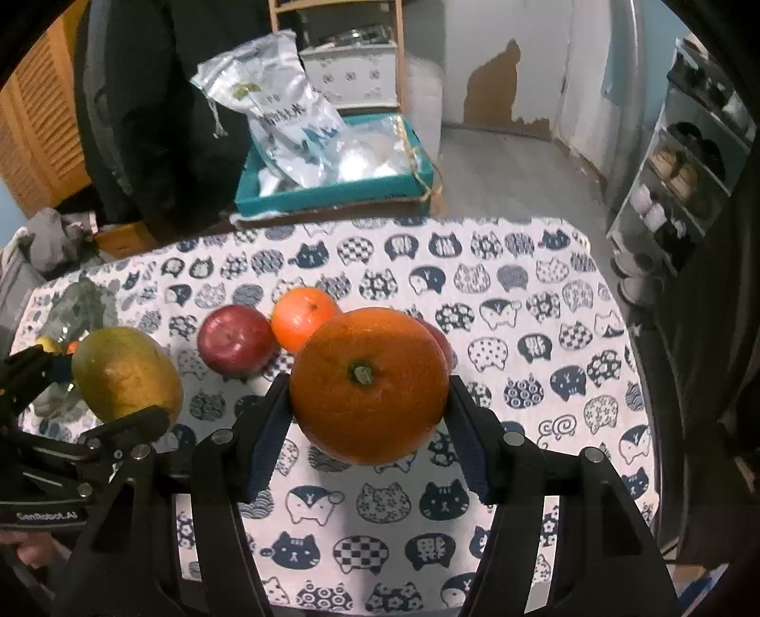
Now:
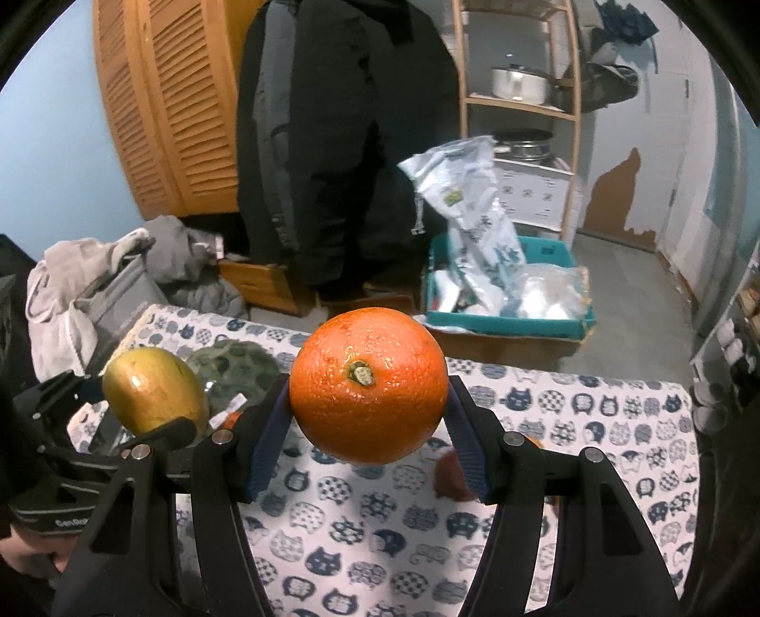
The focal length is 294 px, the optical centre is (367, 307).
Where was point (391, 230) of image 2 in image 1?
[211, 147]
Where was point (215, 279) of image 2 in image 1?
[94, 253]
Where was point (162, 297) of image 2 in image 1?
[43, 281]
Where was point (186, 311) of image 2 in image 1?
[55, 281]
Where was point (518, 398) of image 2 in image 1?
[311, 254]
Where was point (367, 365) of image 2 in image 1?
moved
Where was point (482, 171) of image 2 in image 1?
[285, 63]
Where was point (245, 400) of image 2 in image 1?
[88, 334]
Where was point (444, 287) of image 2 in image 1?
[264, 182]
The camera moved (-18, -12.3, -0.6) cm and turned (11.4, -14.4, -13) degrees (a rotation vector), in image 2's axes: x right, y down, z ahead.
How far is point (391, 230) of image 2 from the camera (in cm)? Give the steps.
In image 1: (211, 147)
Lens distortion: too large to triangulate
Depth by eye ≈ 63.8 cm
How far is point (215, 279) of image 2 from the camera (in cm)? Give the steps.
In image 1: (94, 253)
Lens distortion: too large to triangulate
Depth by eye ≈ 98.3 cm
